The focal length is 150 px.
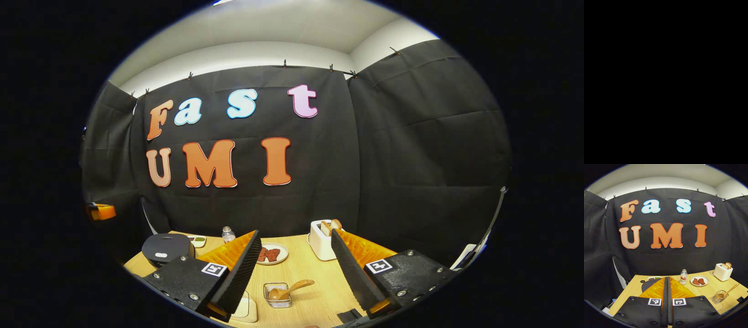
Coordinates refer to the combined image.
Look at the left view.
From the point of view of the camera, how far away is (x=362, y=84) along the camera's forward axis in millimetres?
885

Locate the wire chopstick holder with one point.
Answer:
[276, 295]

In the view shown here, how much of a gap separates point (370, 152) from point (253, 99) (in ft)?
2.88

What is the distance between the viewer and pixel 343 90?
0.95m

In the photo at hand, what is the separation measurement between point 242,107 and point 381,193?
1.08 metres

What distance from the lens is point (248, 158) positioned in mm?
829

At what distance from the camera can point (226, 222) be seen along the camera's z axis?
2.690 feet

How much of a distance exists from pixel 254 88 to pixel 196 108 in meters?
0.43

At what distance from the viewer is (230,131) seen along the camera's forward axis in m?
0.80

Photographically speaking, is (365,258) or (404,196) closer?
(365,258)

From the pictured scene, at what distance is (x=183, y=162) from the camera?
762 mm

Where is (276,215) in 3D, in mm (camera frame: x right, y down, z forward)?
(-107, 340, 865)

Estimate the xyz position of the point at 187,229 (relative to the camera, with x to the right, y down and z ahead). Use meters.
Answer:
(-0.788, 0.524, 0.779)

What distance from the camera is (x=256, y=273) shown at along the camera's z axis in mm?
456

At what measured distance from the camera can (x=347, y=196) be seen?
37.42 inches

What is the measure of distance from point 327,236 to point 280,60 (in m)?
1.43

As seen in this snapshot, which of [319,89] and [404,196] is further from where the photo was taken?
[319,89]

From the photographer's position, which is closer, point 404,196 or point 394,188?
point 404,196
